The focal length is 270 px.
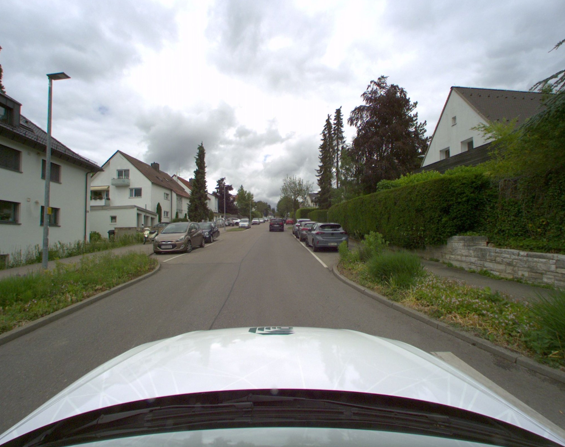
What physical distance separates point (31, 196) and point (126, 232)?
5256 millimetres

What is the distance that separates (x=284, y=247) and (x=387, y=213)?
561 centimetres

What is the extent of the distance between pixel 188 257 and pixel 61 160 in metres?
12.9

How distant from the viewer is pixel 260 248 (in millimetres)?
14534

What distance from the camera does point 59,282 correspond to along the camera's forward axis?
5484mm

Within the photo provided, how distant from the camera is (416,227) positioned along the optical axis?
10.3 meters

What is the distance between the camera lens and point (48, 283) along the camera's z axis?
16.2 ft

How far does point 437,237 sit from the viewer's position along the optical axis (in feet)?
30.4

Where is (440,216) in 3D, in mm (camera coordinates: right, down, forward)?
(5053, -205, 9100)

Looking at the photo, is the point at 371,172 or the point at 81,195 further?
the point at 371,172

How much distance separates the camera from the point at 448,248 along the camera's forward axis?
906cm

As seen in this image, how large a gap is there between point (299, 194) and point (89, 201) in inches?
971

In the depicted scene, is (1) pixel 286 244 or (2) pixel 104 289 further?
(1) pixel 286 244

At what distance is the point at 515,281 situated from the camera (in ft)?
22.3

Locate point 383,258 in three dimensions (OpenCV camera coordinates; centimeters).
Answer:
(227, 78, 636)

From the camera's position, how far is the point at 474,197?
342 inches

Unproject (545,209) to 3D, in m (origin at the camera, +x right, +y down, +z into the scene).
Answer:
(6.58, -0.34, 7.25)

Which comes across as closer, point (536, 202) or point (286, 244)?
point (536, 202)

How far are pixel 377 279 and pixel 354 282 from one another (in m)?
0.53

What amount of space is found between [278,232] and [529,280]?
23026mm

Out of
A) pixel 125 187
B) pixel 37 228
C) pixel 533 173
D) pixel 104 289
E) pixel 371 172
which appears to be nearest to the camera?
pixel 104 289

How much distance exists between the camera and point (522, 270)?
22.3 ft

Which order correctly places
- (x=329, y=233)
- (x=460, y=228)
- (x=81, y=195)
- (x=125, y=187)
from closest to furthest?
(x=460, y=228) → (x=329, y=233) → (x=81, y=195) → (x=125, y=187)
